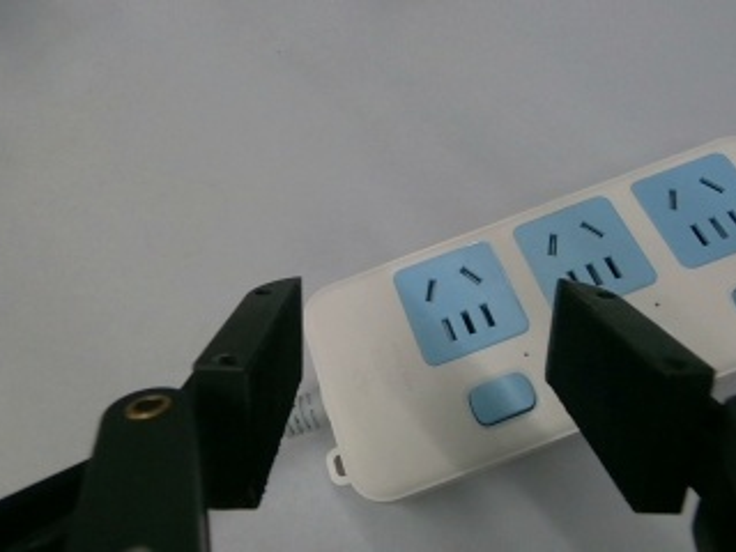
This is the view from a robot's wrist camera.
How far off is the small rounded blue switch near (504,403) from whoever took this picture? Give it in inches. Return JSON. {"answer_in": 5.7}
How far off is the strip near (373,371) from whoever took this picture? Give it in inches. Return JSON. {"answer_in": 6.1}
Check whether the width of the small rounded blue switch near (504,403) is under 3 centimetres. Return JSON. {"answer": true}
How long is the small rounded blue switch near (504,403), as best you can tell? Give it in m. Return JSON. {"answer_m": 0.019}
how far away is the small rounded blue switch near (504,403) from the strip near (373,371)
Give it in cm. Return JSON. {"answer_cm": 4.0}
